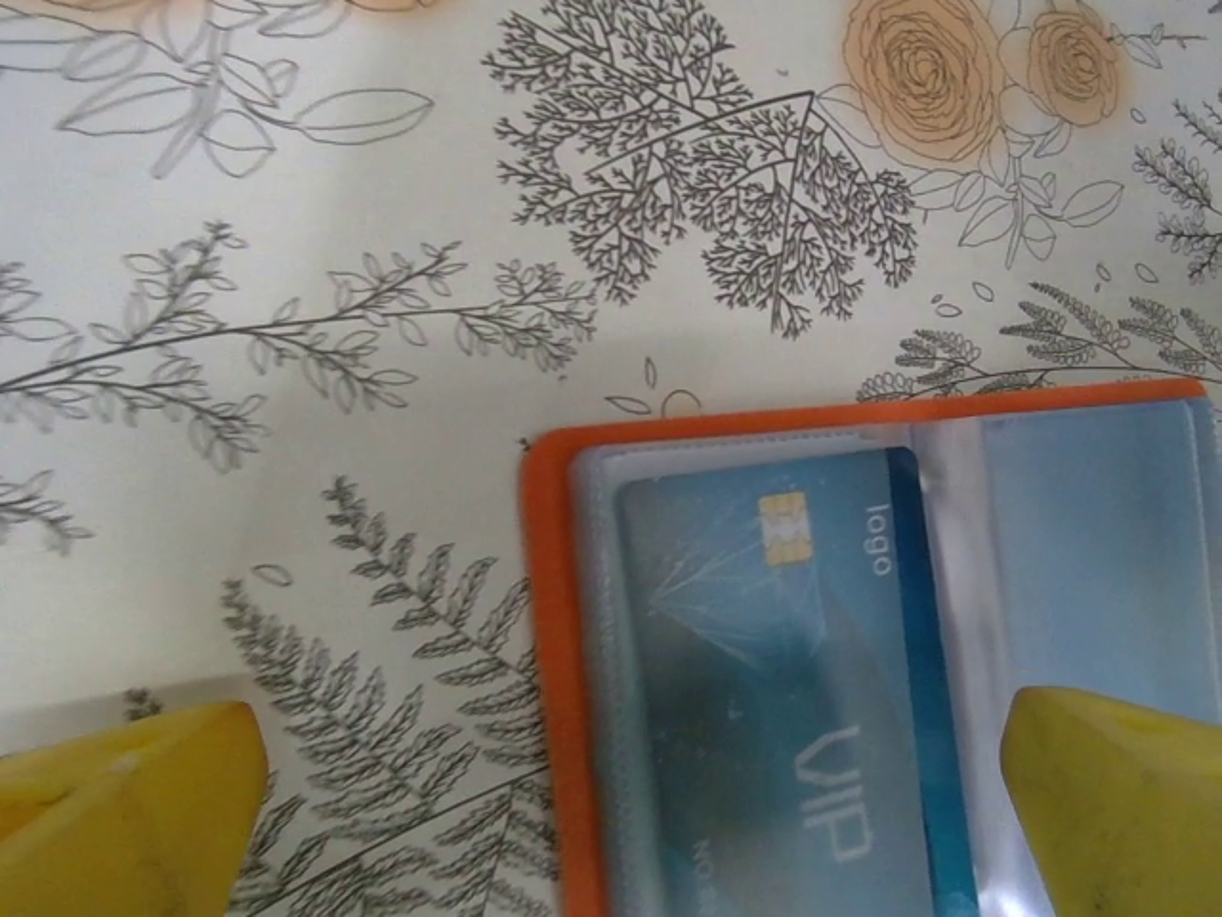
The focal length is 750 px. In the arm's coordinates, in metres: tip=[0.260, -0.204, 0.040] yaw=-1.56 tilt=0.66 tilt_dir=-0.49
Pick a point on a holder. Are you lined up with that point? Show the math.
Holder: pixel (548, 669)
Spot straight below the gripper: (587, 703)
Gap right in the picture ≈ -0.005 m
Gap up in the picture ≈ 0.005 m
Picture right, in the arm's axes = (cos(yaw), sin(yaw)) = (cos(-1.56), sin(-1.56)) = (0.011, -1.000)
Picture up, in the arm's axes = (-sin(yaw), cos(yaw)) = (1.000, 0.011)
Move = gap right · picture right + gap up · picture up = -0.005 · (0.011, -1.000) + 0.005 · (1.000, 0.011) = (0.005, 0.005) m
Target = tip + move = (0.260, -0.204) + (0.005, 0.005) = (0.265, -0.199) m
Distance to move = √(0.005² + 0.005²) = 0.007 m
Lined up (within 0.02 m)? 0.007 < 0.02, so yes
